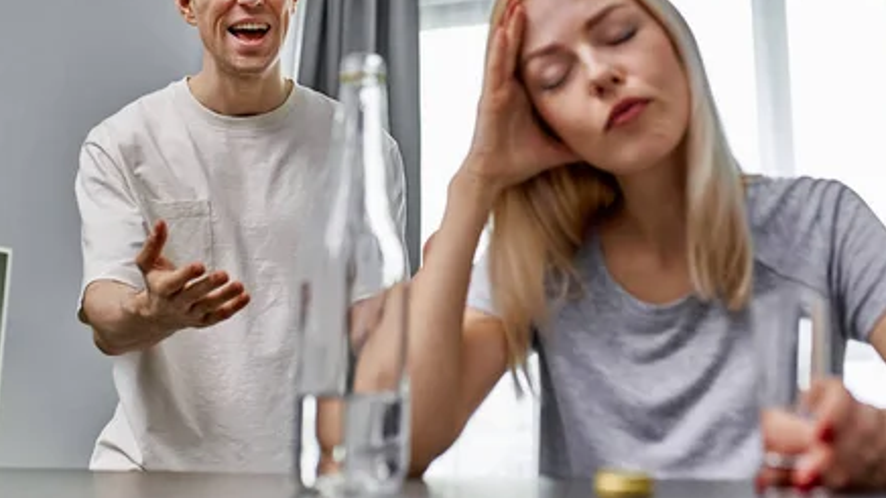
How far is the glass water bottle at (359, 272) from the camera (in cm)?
67.6
